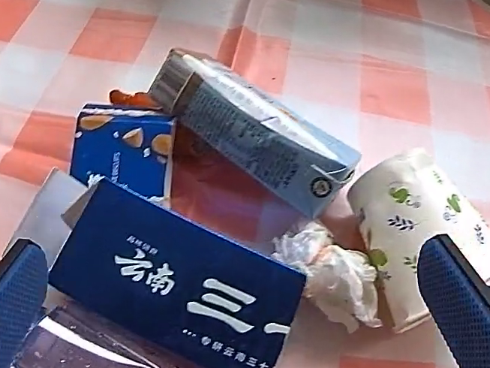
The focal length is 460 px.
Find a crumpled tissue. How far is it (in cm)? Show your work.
Position in the image: (337, 269)
Edge pixels: (310, 301), (360, 251)
Span in pixels = √((360 - 310)² + (301 - 251)²) = 71 px
True span ≈ 3.4 cm
Distance from the camera = focal length × true span / span in pixels = 460 × 3.4 / 71 = 22.0 cm
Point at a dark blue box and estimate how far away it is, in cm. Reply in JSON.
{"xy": [179, 284], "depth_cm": 18.6}
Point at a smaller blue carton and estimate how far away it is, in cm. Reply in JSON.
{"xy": [123, 149], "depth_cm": 25.0}
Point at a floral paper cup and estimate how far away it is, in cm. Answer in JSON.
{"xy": [427, 220], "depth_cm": 20.6}
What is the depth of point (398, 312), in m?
0.196
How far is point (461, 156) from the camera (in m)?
0.300
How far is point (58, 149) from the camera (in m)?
0.285
